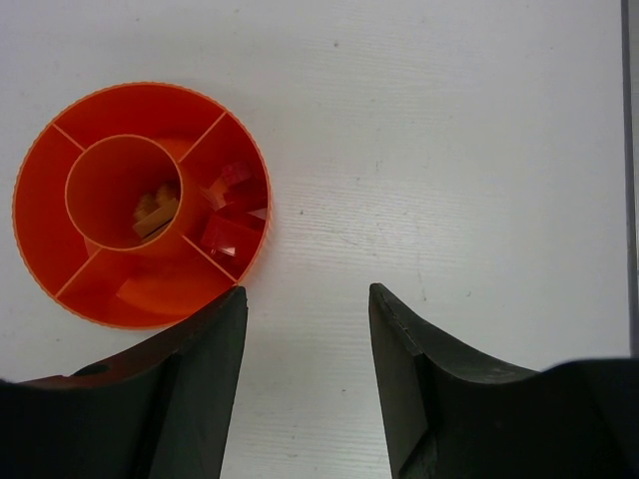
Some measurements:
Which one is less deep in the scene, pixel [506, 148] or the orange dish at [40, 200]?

the orange dish at [40, 200]

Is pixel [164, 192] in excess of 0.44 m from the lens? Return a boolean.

false

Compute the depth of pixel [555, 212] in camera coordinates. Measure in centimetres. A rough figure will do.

34 cm

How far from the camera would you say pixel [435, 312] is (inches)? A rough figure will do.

13 in

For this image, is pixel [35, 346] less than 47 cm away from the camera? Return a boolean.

true

